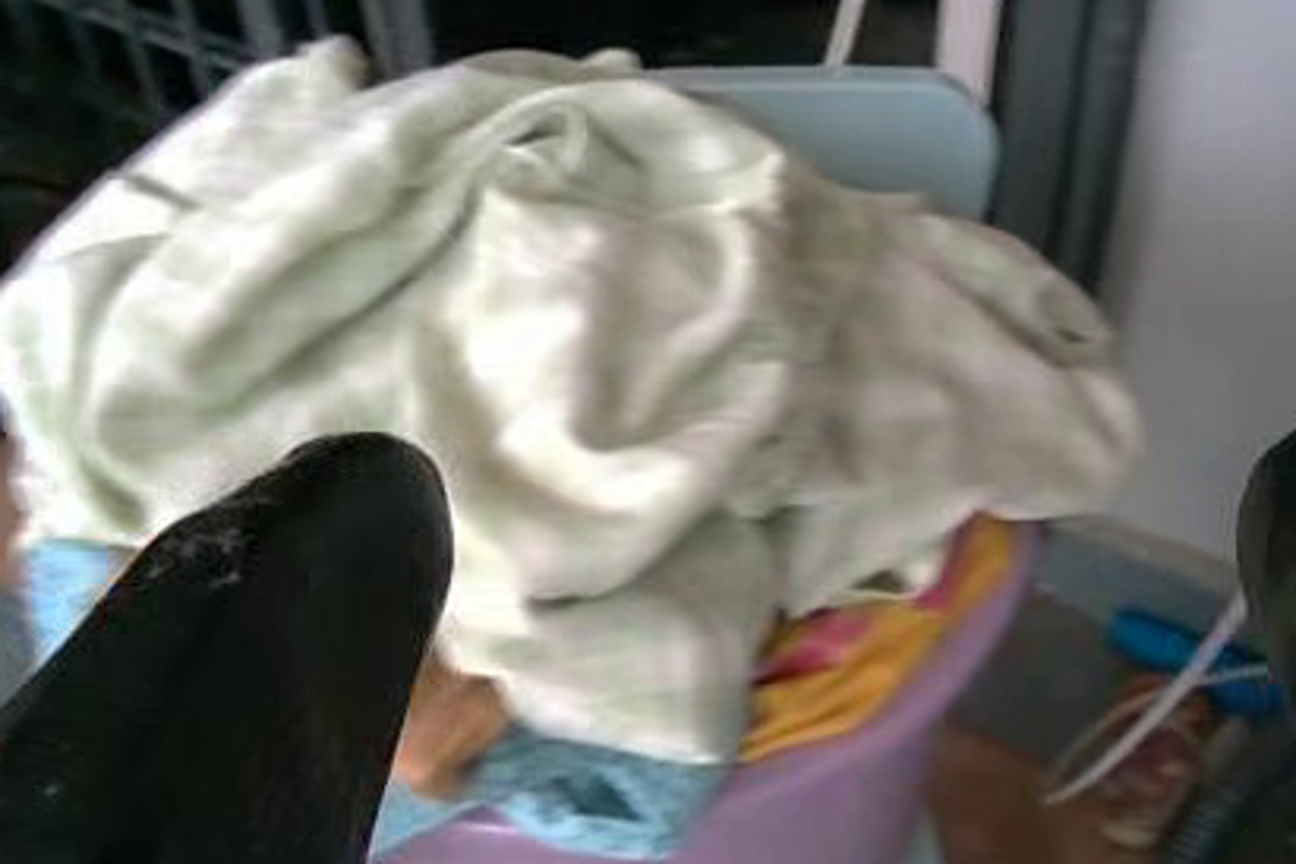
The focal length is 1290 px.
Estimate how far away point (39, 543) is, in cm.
37.5
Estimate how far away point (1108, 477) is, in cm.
43.3
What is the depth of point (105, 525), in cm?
35.3
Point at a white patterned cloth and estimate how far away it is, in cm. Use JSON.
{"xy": [711, 386], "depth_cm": 33.0}
